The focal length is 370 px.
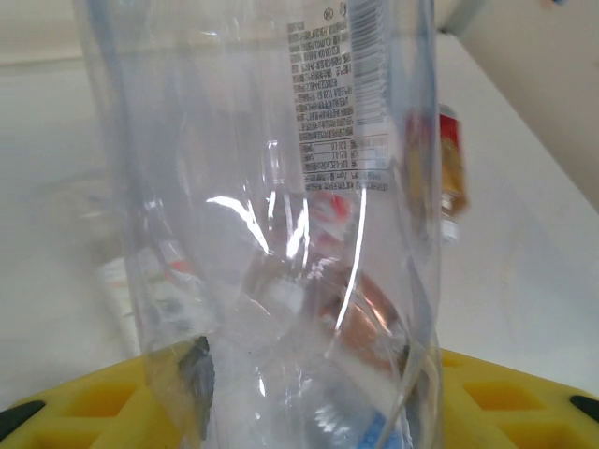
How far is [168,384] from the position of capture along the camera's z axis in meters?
0.069

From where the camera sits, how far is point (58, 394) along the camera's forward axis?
0.066 metres

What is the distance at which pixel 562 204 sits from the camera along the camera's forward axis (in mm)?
564

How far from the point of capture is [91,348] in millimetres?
290

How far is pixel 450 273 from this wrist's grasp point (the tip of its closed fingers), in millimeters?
386

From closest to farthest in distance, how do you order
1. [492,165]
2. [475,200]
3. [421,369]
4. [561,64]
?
[421,369] < [475,200] < [492,165] < [561,64]

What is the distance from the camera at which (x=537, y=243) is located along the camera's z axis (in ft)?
1.659

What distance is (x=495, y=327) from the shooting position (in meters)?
0.420

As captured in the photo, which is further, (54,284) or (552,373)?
(552,373)

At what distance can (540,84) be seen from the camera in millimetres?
636

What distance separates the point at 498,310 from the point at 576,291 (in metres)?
0.145

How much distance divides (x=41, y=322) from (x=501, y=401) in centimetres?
32.8

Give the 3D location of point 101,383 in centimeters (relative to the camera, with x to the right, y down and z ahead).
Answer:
(-3.9, 3.1, 7.1)

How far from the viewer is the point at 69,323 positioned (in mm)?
293

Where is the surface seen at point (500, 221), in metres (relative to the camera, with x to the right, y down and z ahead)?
(0.275, -0.004, 0.503)

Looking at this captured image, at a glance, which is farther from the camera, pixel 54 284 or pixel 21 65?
pixel 21 65

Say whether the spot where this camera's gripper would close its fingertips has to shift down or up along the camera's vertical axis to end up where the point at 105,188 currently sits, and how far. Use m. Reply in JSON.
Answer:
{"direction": "up", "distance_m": 0.069}

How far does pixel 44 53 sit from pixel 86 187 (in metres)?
0.177

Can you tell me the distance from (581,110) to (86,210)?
0.729 m

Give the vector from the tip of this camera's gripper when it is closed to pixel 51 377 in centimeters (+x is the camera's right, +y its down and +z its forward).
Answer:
(-18.9, 8.1, 18.0)

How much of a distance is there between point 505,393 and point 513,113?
693mm

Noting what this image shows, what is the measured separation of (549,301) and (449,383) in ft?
1.626

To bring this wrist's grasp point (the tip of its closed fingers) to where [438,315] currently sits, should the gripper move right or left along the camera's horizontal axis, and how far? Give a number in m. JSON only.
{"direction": "right", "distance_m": 0.151}

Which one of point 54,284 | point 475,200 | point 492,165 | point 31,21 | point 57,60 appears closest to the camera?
point 54,284

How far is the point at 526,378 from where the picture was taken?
2.75 inches

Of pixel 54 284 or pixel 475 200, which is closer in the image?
pixel 54 284

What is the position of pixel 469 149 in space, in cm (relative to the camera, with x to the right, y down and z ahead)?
(25.6, -11.3, 55.3)
